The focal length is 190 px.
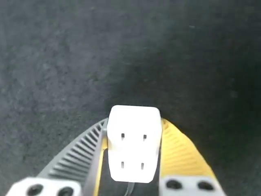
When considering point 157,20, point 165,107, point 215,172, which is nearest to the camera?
point 157,20

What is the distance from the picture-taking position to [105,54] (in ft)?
0.310

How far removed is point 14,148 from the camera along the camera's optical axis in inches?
5.08

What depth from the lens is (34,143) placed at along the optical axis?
0.126 meters

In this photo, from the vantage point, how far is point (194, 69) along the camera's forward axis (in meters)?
0.095

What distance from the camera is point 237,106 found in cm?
10.2

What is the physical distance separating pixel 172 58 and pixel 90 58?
42 millimetres

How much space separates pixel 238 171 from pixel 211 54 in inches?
3.33

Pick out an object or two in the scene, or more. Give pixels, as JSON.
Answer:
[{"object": "white outlet socket block", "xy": [133, 151]}]

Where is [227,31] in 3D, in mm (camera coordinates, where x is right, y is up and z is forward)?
(47, 30, 86)

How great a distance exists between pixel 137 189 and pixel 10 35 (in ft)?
0.422

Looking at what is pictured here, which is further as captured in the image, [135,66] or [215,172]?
[215,172]

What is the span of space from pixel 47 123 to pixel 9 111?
2.4cm

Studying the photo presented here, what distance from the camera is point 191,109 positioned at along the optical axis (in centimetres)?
10.6

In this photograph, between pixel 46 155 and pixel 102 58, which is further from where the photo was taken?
pixel 46 155

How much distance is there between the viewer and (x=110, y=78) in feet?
0.329

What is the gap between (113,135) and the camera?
105 millimetres

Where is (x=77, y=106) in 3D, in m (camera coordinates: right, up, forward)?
(-0.029, -0.006, 0.110)
